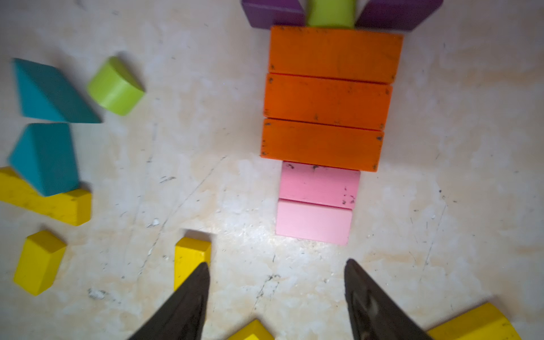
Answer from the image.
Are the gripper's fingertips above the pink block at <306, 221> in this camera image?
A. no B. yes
A. no

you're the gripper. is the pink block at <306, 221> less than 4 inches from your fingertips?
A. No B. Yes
B. Yes

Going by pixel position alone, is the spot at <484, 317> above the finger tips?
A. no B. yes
A. no

